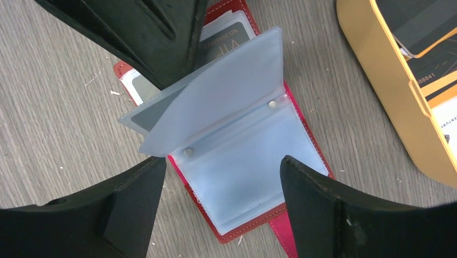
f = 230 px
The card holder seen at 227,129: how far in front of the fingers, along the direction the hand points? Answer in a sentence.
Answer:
The gripper's remaining advance to be level with the card holder seen at 227,129 is 2.7 centimeters.
